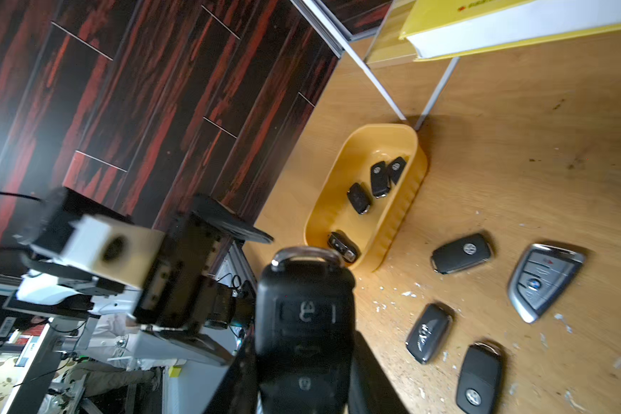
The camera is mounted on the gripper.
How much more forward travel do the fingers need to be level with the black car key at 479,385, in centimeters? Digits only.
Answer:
8.4
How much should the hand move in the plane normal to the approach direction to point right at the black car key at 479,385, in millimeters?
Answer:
right by 189, down by 173
